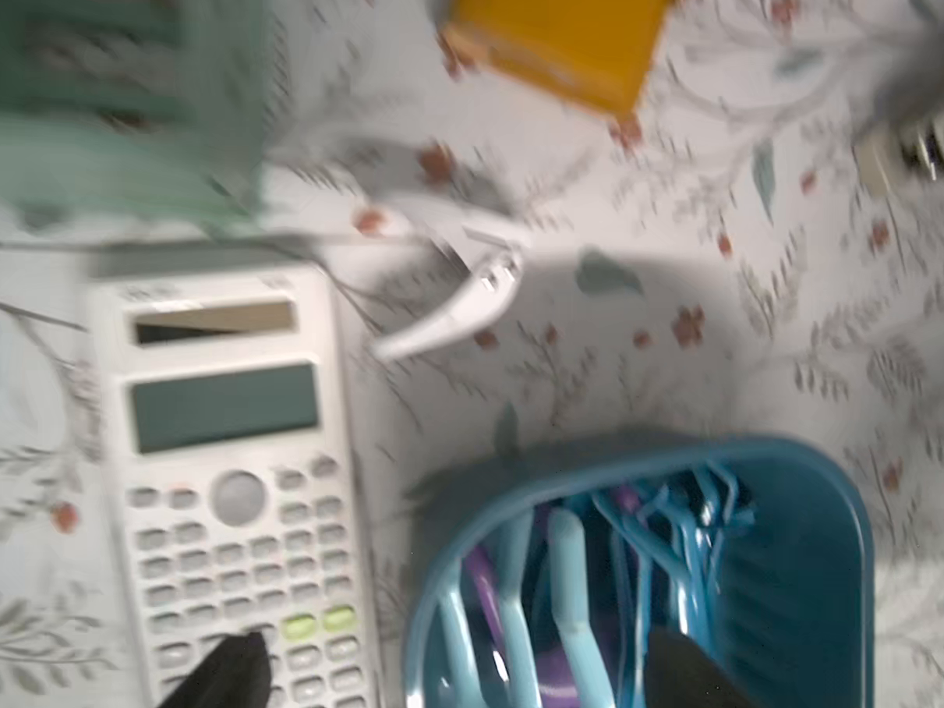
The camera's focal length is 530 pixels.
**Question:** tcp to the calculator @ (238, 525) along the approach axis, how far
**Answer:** About 2.9 inches along the axis.

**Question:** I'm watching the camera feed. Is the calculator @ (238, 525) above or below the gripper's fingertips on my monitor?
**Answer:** The calculator @ (238, 525) appears above the gripper's fingertips in the photo.

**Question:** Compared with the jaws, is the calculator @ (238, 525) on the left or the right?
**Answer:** I'd say left.

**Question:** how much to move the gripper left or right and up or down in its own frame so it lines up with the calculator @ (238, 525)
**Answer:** The gripper should go 2.8 inches to the left and 1.5 inches down.

